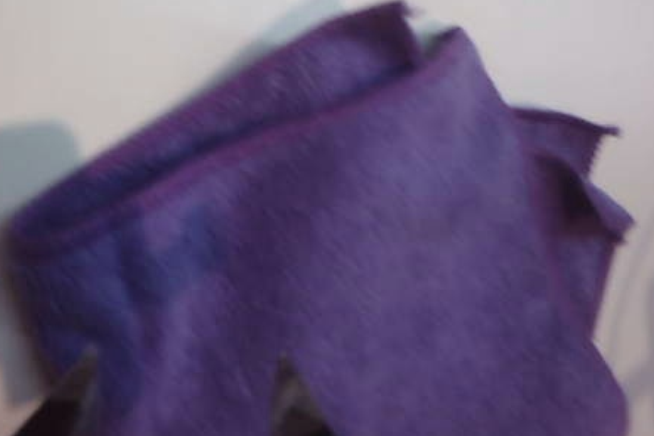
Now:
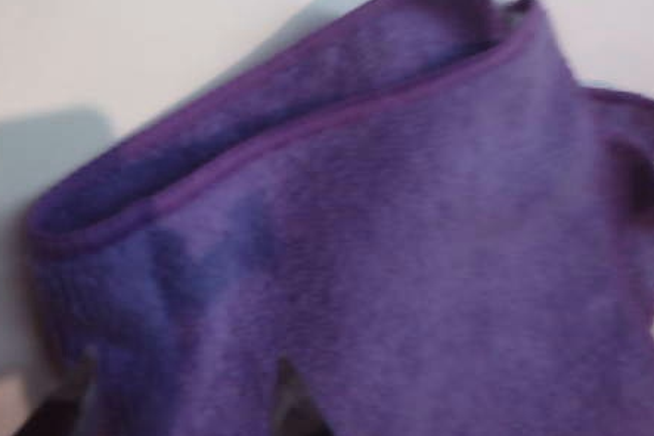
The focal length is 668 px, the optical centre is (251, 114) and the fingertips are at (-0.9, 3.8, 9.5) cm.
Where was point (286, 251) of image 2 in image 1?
[239, 254]
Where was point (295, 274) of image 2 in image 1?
[248, 275]
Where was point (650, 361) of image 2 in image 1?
[587, 361]
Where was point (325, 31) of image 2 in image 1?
[269, 59]
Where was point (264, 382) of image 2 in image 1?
[225, 376]
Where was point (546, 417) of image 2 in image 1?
[491, 413]
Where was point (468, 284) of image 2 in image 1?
[407, 285]
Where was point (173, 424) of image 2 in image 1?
[141, 413]
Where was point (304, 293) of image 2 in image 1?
[256, 293]
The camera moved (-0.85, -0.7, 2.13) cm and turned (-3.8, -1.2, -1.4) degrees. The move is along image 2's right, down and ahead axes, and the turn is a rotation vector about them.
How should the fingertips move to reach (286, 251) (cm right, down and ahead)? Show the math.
Match in image 1: (239, 254)
Lens distortion: small
With the camera's turn undone = (239, 254) rotated by (3.8, 1.2, 1.4) degrees = (250, 208)
Parallax in y = 208 - 251 = -43 px
Pixels from centre = 208 - 114 = 94 px
Depth = (focal length * move down - pixels from centre * move ahead) / parallax = (668 * (-0.7) - 94 * 2.13) / (-43) = (-467.6 - 200.22) / (-43) = -667.82 / (-43) = 15.5 cm
Right of the camera = (x - centre x) * depth / focal length = (286 - 251) * 15.5 / 668 = 0.8 cm
Down from the camera = (y - centre y) * depth / focal length = (251 - 114) * 15.5 / 668 = 3.2 cm
Offset = (right, down, depth) - fingertips = (0.8, 3.2, 15.5) - (-0.9, 3.8, 9.5) = (1.7, -0.6, 6.0) cm
Between the fingers? no
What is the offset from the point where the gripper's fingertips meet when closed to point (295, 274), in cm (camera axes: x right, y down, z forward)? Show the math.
Match in image 1: (248, 275)
Lens distortion: small
With the camera's turn undone = (248, 275) rotated by (3.8, 1.2, 1.4) degrees = (259, 229)
Parallax in y = 229 - 274 = -45 px
Pixels from centre = 229 - 114 = 115 px
Depth = (focal length * move down - pixels from centre * move ahead) / parallax = (668 * (-0.7) - 115 * 2.13) / (-45) = (-467.6 - 244.95) / (-45) = -712.55 / (-45) = 15.8 cm
Right of the camera = (x - centre x) * depth / focal length = (295 - 251) * 15.8 / 668 = 1.0 cm
Down from the camera = (y - centre y) * depth / focal length = (274 - 114) * 15.8 / 668 = 3.8 cm
Offset = (right, down, depth) - fingertips = (1.0, 3.8, 15.8) - (-0.9, 3.8, 9.5) = (1.9, 0.0, 6.3) cm
Between the fingers? no
